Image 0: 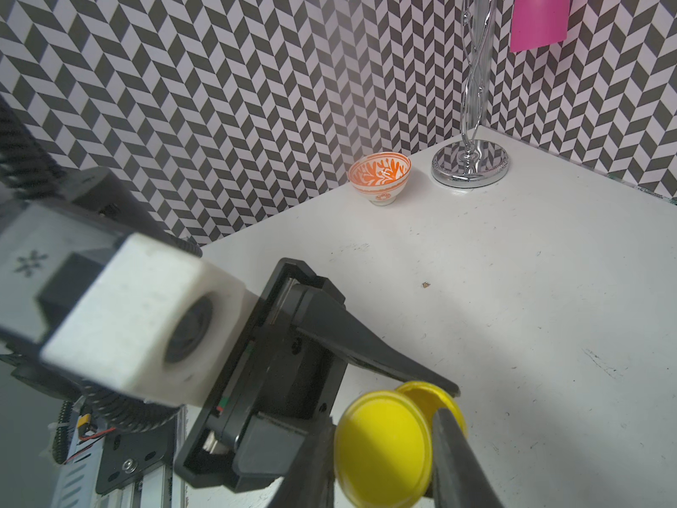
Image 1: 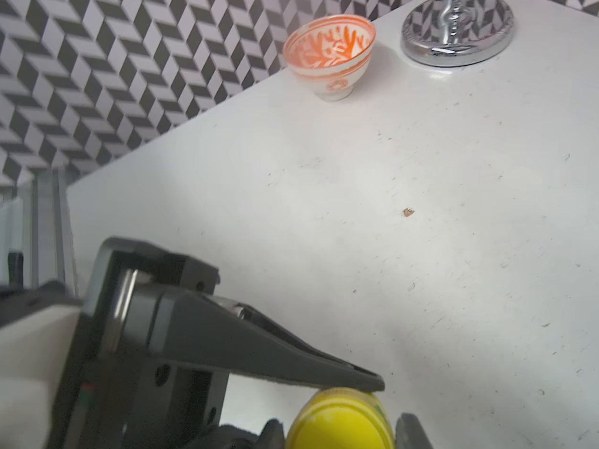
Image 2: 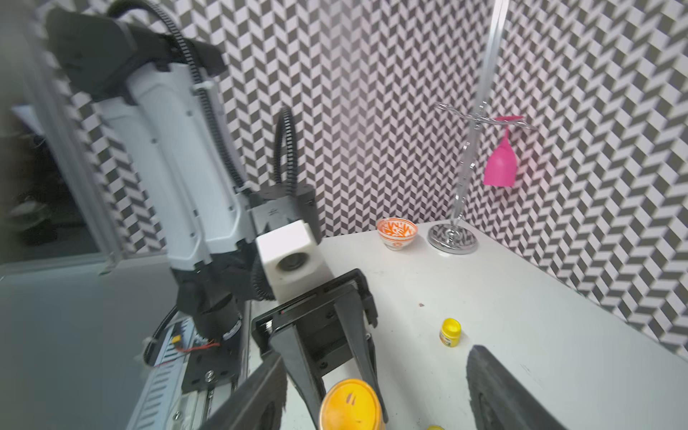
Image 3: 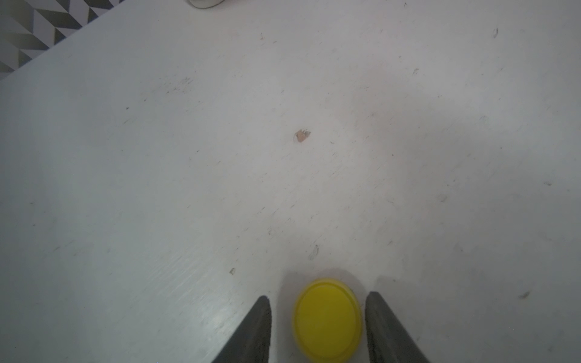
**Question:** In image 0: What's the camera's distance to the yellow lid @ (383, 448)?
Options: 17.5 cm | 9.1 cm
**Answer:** 9.1 cm

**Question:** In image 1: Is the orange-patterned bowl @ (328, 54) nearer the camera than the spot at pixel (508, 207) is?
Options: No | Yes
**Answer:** No

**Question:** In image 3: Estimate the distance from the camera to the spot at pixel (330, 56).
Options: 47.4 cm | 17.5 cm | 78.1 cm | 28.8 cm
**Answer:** 17.5 cm

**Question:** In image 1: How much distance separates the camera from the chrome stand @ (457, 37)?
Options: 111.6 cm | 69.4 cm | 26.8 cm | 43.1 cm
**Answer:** 43.1 cm

